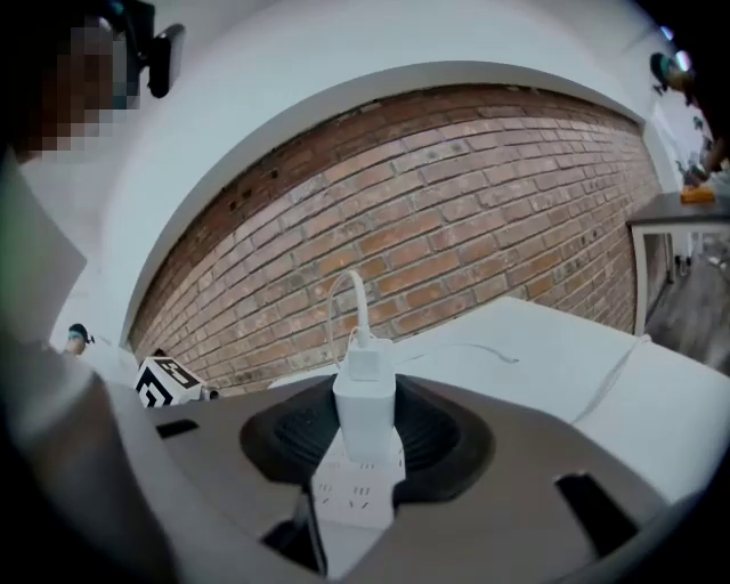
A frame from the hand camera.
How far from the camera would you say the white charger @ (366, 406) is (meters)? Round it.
0.09 m.
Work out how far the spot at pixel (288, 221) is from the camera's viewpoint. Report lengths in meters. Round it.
0.47 m.
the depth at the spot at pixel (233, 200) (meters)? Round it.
0.49 m.
